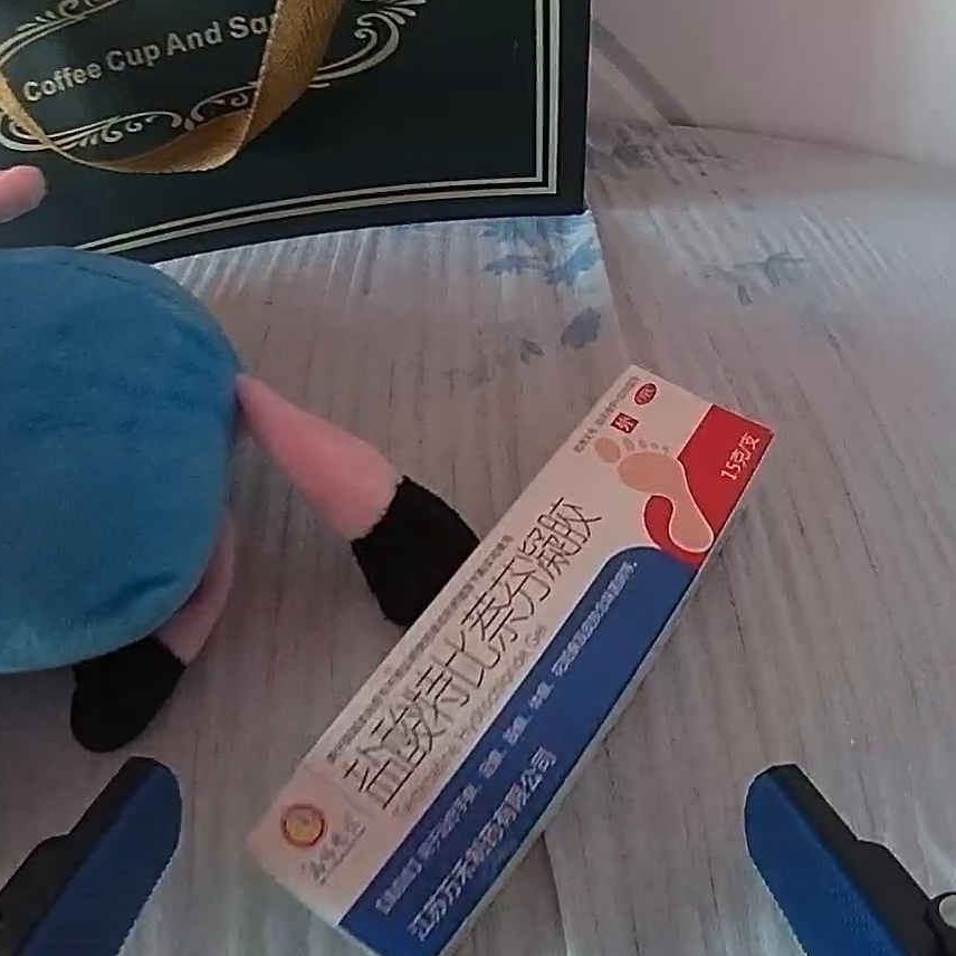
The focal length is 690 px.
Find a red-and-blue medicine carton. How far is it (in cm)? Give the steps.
Pixel: (515, 675)
Endpoints: (442, 593), (610, 725)
Span in the image = sqrt((610 - 442)**2 + (725 - 593)**2) = 214 px
Actual span ~ 3.9 cm
Distance from the camera = focal length * actual span / span in the image = 690 * 3.9 / 214 = 12.6 cm
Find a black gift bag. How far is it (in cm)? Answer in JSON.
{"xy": [236, 38], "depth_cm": 16.4}
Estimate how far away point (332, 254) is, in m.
0.230
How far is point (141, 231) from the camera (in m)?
0.224
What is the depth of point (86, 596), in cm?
10.4
